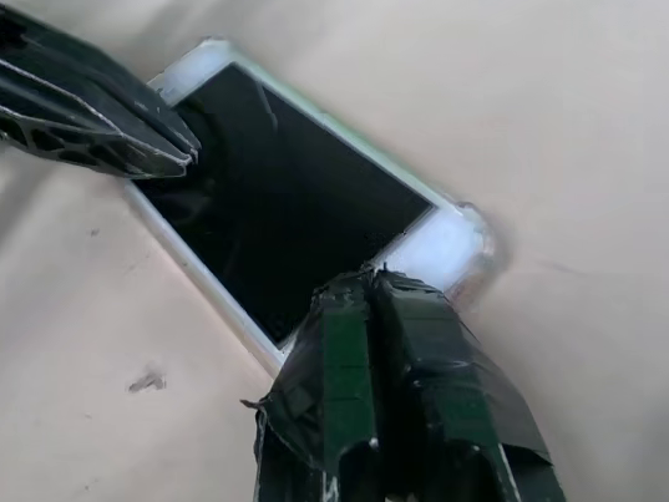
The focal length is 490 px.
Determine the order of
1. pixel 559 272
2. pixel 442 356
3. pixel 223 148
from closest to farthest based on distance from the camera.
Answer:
pixel 442 356 → pixel 559 272 → pixel 223 148

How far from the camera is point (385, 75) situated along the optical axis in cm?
13.0

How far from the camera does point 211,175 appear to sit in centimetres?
12.1

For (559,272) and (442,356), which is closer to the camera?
(442,356)

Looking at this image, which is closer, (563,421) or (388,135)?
(563,421)

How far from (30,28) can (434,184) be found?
0.333 ft

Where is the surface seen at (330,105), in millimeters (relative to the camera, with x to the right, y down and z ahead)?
(-1, -38, 128)

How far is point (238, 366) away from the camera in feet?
0.335

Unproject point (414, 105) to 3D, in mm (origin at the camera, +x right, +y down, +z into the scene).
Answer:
(20, -36, 124)

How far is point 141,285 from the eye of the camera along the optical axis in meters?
0.114

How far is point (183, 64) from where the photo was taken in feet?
0.471

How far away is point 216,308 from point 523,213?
0.069 m

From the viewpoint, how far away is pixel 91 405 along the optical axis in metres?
0.101

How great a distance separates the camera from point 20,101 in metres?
0.106

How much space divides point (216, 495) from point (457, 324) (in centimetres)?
5.5

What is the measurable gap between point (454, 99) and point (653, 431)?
82mm

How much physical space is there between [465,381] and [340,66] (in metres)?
0.099

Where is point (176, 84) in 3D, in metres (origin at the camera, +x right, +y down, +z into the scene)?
(-0.045, -0.048, 0.139)

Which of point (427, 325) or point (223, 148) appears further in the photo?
point (223, 148)

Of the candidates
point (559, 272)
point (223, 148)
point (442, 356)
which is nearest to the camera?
point (442, 356)

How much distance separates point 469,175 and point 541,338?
4.0 cm

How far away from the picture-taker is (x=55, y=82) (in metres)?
0.106

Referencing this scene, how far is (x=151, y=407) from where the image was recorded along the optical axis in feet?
0.323
